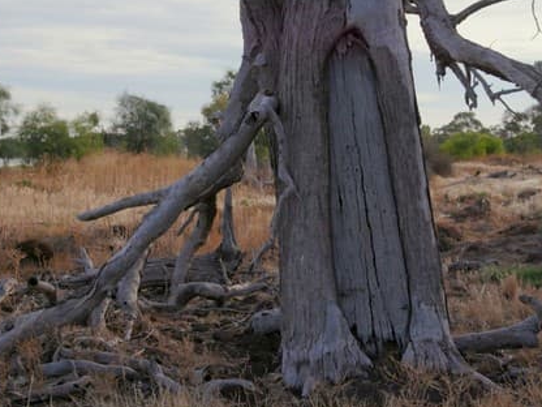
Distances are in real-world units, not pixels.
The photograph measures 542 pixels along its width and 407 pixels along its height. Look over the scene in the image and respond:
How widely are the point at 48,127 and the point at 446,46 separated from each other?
2408cm

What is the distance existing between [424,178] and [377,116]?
1.62 ft

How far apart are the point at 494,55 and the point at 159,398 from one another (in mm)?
2999

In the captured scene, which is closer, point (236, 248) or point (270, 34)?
point (270, 34)

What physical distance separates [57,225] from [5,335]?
7.09 metres

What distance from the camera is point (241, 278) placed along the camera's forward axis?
8942 millimetres

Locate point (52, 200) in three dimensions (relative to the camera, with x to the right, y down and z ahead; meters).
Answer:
(-4.20, -0.06, 15.28)

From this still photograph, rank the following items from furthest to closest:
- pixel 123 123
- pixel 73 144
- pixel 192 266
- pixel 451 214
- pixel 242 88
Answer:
pixel 123 123 > pixel 73 144 > pixel 451 214 > pixel 192 266 > pixel 242 88

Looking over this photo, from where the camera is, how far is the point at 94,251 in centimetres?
1092

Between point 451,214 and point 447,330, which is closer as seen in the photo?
point 447,330

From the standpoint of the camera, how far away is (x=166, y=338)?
6.28 metres

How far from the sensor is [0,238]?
35.7ft

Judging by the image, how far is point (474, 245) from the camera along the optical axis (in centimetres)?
1205

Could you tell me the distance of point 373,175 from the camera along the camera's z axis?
5.07 m

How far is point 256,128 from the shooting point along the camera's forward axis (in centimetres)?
530

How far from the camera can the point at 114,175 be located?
18940mm

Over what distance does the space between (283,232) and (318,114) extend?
793mm

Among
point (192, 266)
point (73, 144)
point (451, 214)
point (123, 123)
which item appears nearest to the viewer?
point (192, 266)

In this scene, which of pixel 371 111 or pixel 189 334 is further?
pixel 189 334

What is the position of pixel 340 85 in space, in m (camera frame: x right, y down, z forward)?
(0.45, -0.76, 5.13)

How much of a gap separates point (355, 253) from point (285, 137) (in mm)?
878

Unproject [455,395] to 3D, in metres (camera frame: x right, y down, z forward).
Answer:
(1.05, 1.10, 4.57)

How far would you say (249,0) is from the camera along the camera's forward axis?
17.5 feet
